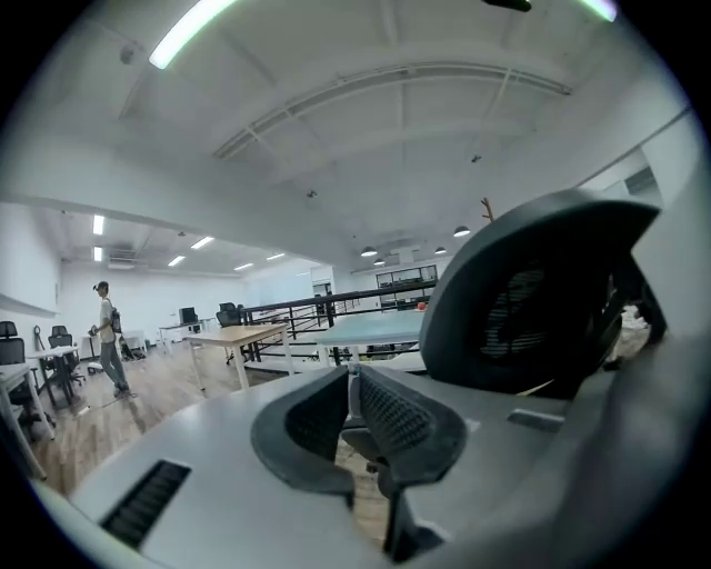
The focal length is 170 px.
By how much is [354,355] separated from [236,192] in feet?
10.73

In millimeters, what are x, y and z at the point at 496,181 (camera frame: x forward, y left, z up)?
(3738, -4252, 3106)

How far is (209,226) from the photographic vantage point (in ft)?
6.59

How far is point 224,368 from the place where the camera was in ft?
8.37

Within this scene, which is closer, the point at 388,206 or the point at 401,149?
the point at 401,149

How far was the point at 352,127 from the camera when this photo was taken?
223.7 cm

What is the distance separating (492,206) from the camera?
4.48m

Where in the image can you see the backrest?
[534,300]

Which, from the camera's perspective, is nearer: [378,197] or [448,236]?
[378,197]

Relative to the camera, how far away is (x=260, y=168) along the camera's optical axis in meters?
2.69

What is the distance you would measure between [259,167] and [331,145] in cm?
147.5

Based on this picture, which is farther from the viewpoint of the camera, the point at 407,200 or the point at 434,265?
the point at 434,265

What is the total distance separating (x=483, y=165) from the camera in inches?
125.50

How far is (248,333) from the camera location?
1682 millimetres

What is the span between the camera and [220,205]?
2.14 metres

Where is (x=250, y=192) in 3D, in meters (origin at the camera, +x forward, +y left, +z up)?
(2.688, 2.018, 1.753)

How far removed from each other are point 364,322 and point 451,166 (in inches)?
176.58

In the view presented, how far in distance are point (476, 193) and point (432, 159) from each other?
8.488ft
